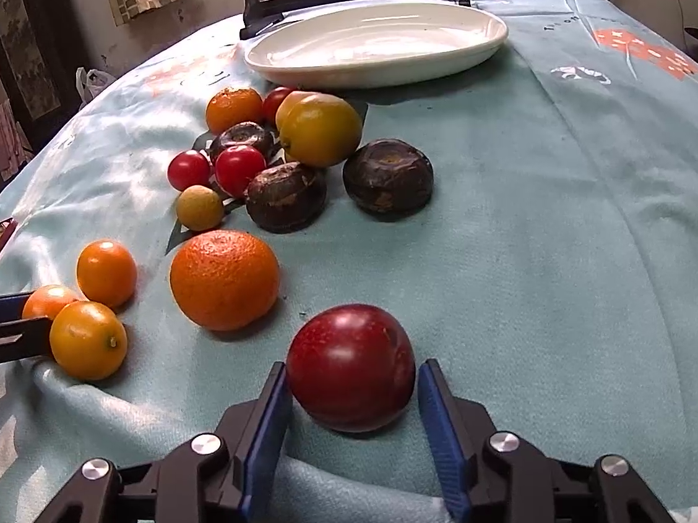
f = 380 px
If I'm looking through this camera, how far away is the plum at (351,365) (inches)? 3.8
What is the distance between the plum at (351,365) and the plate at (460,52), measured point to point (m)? 0.243
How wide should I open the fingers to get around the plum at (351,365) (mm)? 38
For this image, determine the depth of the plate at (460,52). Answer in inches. 9.2
